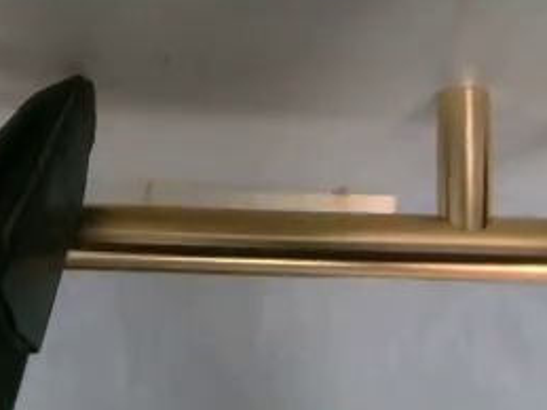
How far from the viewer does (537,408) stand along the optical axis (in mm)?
505

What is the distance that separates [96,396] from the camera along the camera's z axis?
51.5 cm

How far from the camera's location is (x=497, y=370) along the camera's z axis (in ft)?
1.669

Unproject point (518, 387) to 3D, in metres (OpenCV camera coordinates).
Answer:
(0.179, 0.133, 0.507)

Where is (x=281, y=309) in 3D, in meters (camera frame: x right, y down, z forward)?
(0.007, 0.076, 0.516)

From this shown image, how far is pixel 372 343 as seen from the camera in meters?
0.512

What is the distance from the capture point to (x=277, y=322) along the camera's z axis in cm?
51.5

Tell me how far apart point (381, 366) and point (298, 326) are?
66mm

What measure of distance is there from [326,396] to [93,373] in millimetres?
167

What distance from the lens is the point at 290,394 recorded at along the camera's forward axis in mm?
511

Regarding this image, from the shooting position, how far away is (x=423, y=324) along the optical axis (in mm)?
512

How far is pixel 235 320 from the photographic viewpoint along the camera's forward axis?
51.6cm
